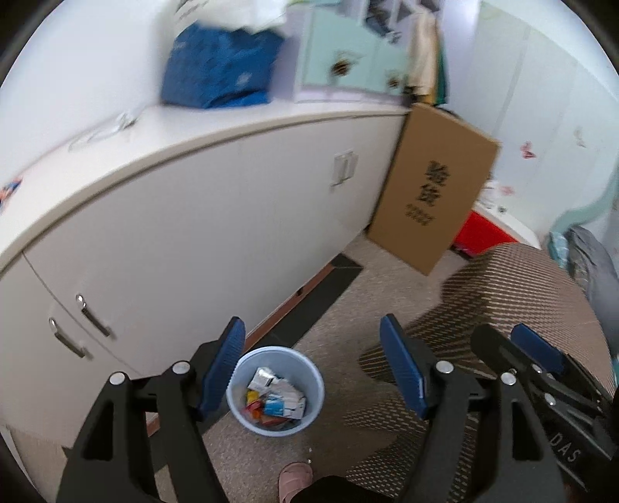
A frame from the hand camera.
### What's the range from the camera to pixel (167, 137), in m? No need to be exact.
Approximately 0.28 meters.

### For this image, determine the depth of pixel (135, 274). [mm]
Approximately 302 millimeters.

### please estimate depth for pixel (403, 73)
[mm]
Approximately 794 millimeters.

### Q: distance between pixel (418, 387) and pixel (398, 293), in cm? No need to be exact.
Approximately 115 centimeters.

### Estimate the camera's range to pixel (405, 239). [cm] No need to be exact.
Approximately 123 centimeters.

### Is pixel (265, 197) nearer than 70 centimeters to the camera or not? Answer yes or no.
Yes.

